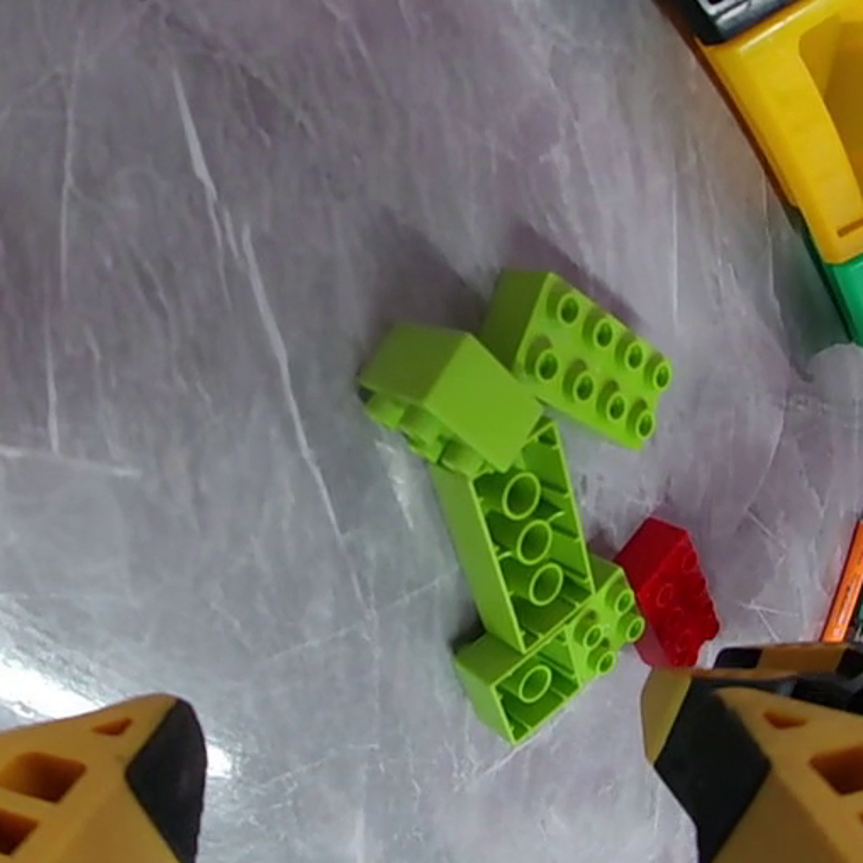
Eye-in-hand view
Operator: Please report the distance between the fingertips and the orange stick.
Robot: The Euclidean distance from the gripper fingertips to the orange stick is 42.9 cm.
